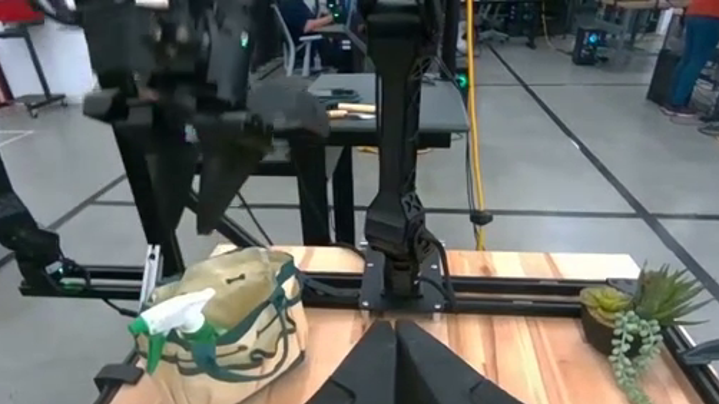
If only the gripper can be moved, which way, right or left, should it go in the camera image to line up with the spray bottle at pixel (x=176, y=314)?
left

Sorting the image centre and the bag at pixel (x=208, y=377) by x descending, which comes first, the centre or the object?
the centre

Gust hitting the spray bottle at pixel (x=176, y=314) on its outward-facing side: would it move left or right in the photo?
right

